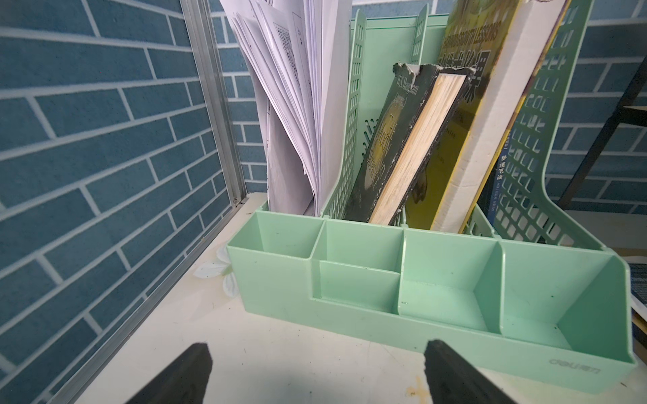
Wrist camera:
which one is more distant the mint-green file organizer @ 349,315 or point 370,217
point 370,217
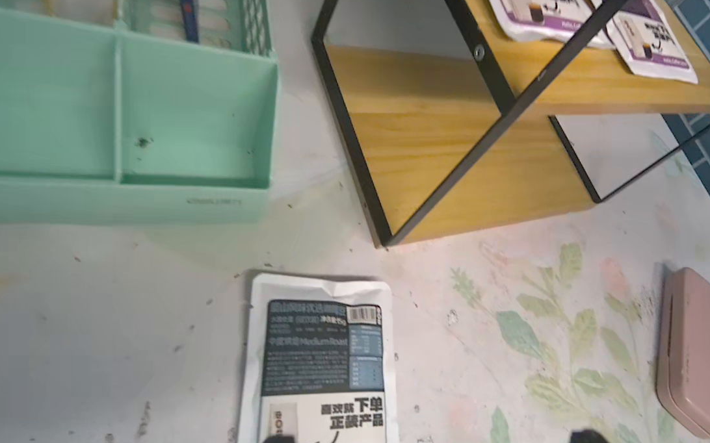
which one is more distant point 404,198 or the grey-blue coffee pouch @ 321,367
point 404,198
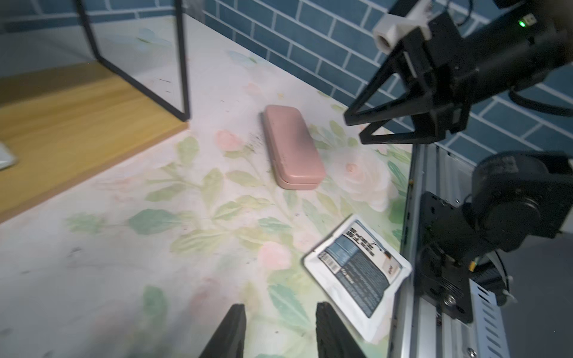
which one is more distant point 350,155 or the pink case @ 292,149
point 350,155
